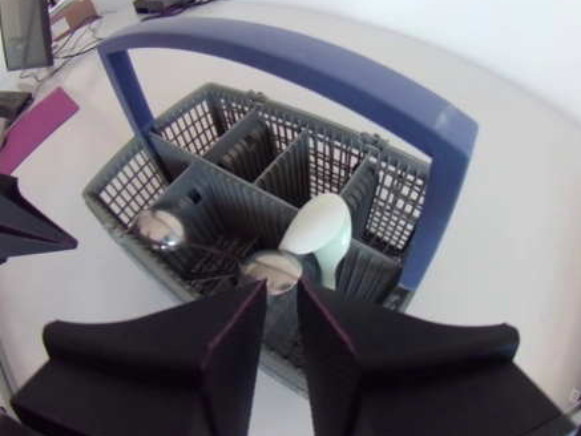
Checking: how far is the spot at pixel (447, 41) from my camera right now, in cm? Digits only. 47.8
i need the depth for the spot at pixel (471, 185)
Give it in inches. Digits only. 12.1
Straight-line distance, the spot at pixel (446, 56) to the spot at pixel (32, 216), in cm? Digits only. 65.8
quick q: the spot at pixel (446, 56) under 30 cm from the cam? no
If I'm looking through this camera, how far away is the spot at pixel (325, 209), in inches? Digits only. 6.2
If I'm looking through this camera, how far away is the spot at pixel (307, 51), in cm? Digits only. 8.4
